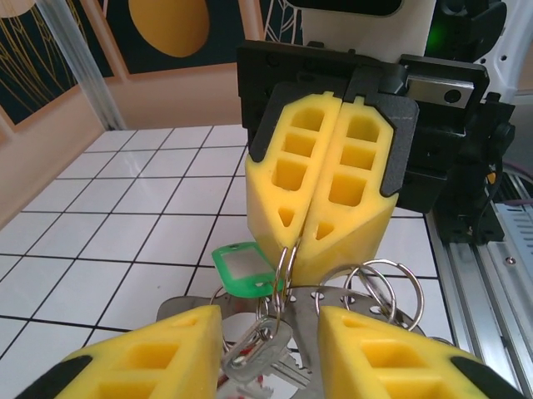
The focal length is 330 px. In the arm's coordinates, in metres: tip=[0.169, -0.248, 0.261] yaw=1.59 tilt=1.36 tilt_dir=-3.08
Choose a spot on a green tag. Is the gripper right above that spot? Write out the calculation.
Green tag: pixel (246, 273)
Going straight down, the gripper lands: below the image
Offset right in the image ≈ -0.009 m
Offset up in the image ≈ 0.022 m
Image right, in the arm's axes = (cos(yaw), sin(yaw)) = (cos(1.59), sin(1.59)) = (-0.019, 1.000)
Image up, in the arm's axes = (-sin(yaw), cos(yaw)) = (-1.000, -0.019)
Move = offset right · image right + offset up · image up = -0.009 · (-0.019, 1.000) + 0.022 · (-1.000, -0.019) = (-0.022, -0.009) m
New position = tip + move = (0.169, -0.248) + (-0.022, -0.009) = (0.147, -0.257) m
Distance to move = √((-0.022)² + (-0.009)²) = 0.024 m
Lined up (within 0.02 m)? 0.024 ≥ 0.02, so no
